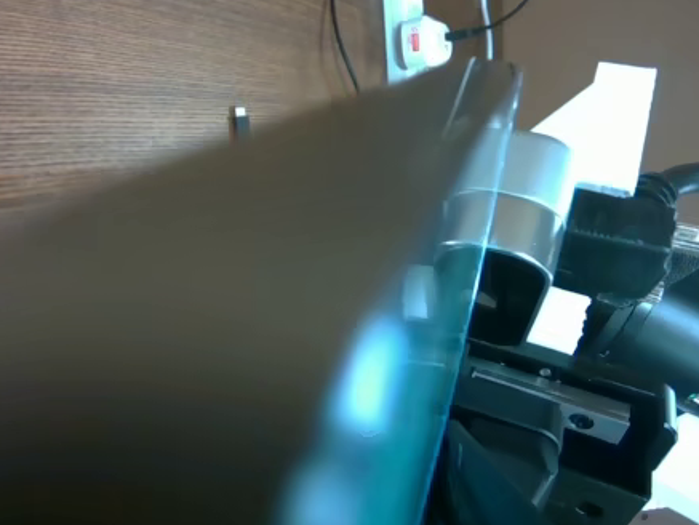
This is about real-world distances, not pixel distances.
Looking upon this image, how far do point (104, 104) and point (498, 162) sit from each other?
0.904ft

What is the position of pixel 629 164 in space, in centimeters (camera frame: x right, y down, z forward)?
(4.4, -1.5, 8.0)

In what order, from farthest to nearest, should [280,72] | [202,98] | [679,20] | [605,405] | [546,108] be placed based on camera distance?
[546,108] → [679,20] → [280,72] → [202,98] → [605,405]

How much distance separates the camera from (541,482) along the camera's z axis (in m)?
0.107

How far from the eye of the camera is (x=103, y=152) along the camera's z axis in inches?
11.57

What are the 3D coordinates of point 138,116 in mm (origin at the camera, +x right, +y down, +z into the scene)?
(-126, -88, 311)

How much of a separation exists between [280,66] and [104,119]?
164 mm

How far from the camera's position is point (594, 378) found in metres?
0.122

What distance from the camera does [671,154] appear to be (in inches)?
30.03

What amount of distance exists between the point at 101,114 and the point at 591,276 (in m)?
0.288

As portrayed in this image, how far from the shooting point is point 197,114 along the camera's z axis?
1.138 ft

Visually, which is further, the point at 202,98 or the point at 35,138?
the point at 202,98

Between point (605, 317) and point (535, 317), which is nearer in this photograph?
point (535, 317)

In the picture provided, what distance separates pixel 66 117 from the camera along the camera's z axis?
0.901 ft

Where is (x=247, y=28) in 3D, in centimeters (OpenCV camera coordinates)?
(-7.5, -17.2, 37.9)

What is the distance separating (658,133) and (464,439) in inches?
33.43

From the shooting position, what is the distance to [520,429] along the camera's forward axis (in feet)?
0.378

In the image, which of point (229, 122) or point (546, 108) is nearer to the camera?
point (229, 122)

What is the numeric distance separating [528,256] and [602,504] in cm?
6.5

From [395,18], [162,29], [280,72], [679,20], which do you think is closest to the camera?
[162,29]

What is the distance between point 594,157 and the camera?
0.266 feet

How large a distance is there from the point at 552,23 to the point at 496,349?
858mm

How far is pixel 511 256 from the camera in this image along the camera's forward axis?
0.253 feet
